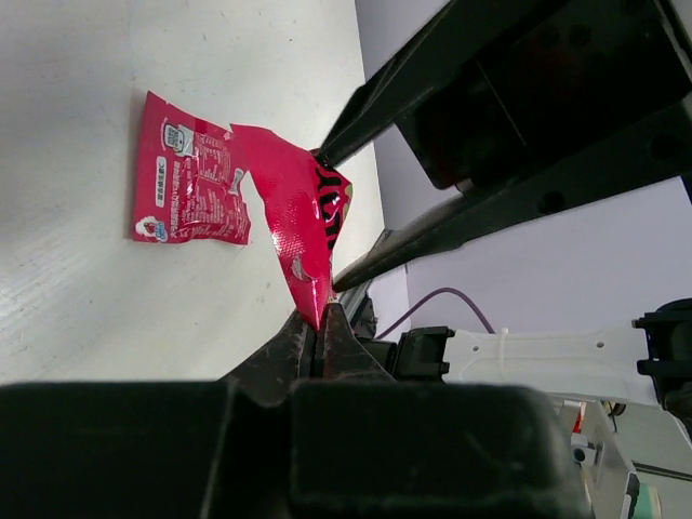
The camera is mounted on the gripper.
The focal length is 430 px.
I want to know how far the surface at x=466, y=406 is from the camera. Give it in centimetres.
About 3.3 cm
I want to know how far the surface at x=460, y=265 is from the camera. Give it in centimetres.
About 77.2 cm
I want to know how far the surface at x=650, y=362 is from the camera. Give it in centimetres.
About 36.1 cm
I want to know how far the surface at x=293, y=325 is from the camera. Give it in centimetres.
About 11.6 cm
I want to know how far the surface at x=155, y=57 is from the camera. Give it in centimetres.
About 26.3 cm
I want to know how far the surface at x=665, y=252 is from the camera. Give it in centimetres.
About 60.2 cm
